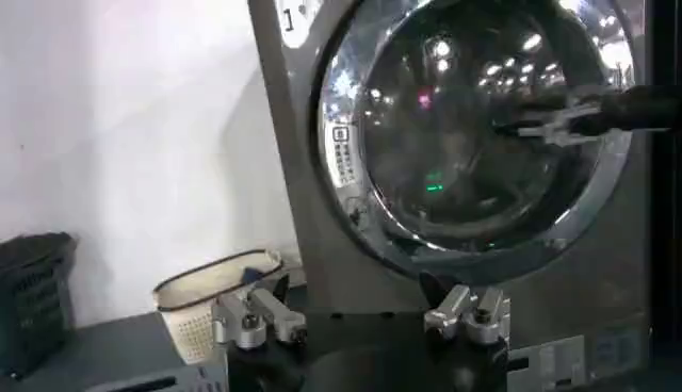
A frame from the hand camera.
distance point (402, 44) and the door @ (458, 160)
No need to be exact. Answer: Somewhere around 24 centimetres.
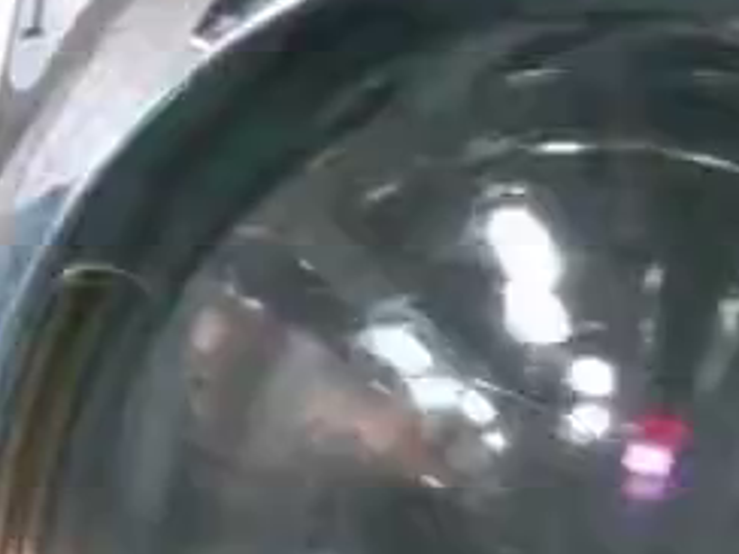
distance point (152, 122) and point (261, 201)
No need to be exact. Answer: Somewhere around 6 centimetres.
